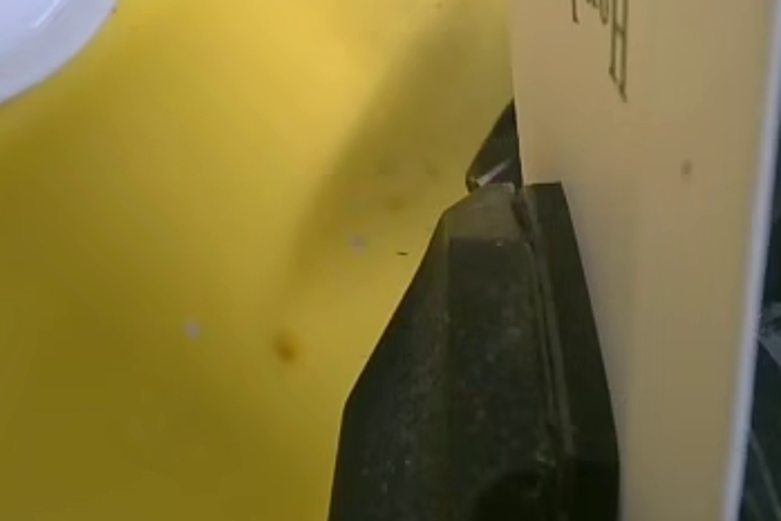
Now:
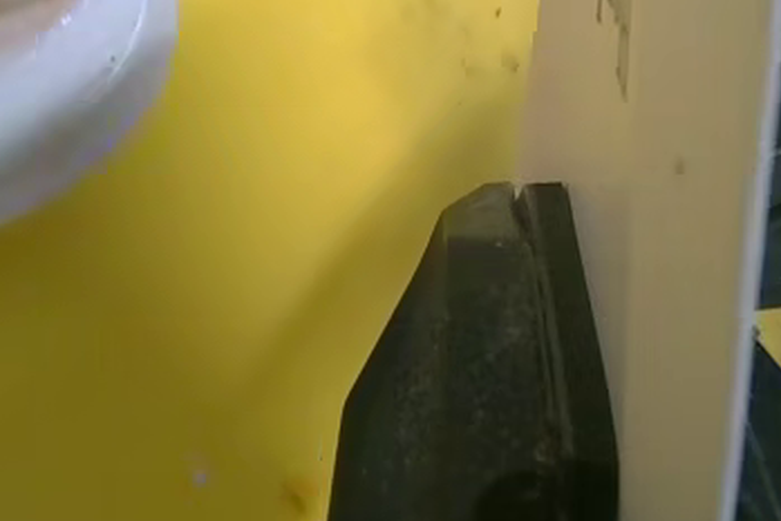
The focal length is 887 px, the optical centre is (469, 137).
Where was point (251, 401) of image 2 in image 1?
[233, 264]
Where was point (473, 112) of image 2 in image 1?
[431, 8]
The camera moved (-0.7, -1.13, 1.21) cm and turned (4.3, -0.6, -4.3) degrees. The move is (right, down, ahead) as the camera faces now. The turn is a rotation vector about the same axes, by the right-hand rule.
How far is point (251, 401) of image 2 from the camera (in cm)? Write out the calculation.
Same point in image 1: (233, 264)
Lens distortion: small
Without the rotation = (233, 264) rotated by (-4.3, 0.6, 4.3) degrees = (228, 314)
Shift in y = 314 - 401 = -87 px
Pixels from centre = 314 - 137 = 177 px
Depth = (focal length * move down - pixels from centre * move ahead) / shift = (887 * (-1.13) - 177 * 1.21) / (-87) = (-1002.31 - 214.17) / (-87) = -1216.48 / (-87) = 14.0 cm
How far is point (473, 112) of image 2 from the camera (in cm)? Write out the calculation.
Same point in image 1: (431, 8)
Lens distortion: small
Without the rotation = (431, 8) rotated by (-4.3, 0.6, 4.3) degrees = (448, 73)
Shift in y = 73 - 112 = -39 px
Pixels from centre = 73 - 137 = -64 px
Depth = (focal length * move down - pixels from centre * move ahead) / shift = (887 * (-1.13) - (-64) * 1.21) / (-39) = (-1002.31 - (-77.44)) / (-39) = -924.87 / (-39) = 23.7 cm
